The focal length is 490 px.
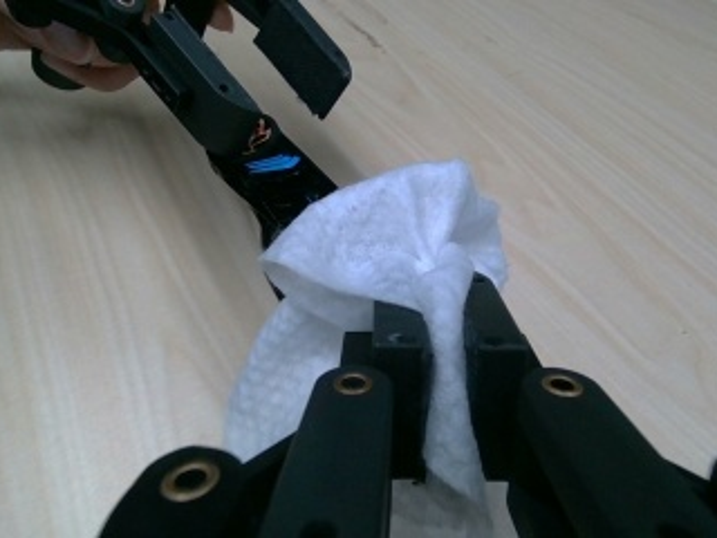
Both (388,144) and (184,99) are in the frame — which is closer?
(184,99)

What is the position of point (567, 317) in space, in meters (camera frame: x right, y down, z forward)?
(0.088, 0.020, 0.200)

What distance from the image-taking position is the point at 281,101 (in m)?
0.289

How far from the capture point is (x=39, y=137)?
0.850 feet

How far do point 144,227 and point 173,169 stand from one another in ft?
0.132

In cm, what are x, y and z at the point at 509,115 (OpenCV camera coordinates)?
(9.2, -9.3, 29.1)

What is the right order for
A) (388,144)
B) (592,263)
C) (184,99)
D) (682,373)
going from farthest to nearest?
(388,144)
(592,263)
(682,373)
(184,99)

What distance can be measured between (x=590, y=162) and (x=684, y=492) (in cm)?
25.2

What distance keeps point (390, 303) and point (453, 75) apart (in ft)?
0.890

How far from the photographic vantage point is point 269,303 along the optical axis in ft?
0.655

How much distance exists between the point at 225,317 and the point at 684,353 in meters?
0.186

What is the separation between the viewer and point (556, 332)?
196mm

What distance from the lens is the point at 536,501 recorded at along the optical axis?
6.3 cm

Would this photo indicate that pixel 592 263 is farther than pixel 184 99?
Yes

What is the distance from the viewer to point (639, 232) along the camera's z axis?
23.3 centimetres

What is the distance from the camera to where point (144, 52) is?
14.6 cm

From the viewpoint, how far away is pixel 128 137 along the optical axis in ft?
0.861
